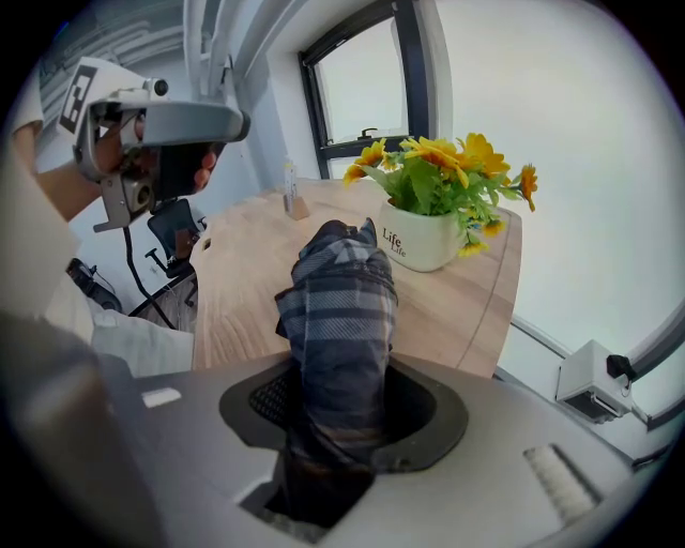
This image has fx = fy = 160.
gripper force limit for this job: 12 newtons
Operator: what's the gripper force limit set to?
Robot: the gripper force limit is 12 newtons.
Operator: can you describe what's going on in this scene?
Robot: a wide, round-edged view looks over a light wooden table by a window, with yellow flowers in a white pot on it. something dark and checked is held up close in front of the camera. on the left, someone's hand is gripping a grey handheld device, and there's an office chair behind it.
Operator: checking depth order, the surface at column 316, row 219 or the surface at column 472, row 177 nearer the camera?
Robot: surface at column 472, row 177
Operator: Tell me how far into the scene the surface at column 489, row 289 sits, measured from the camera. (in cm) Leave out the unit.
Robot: 17.1
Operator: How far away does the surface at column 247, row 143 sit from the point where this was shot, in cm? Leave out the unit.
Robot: 123.8
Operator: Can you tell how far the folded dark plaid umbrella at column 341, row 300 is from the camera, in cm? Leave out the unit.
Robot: 7.9
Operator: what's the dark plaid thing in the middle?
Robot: a folded umbrella
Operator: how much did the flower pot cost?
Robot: can't tell from the photo
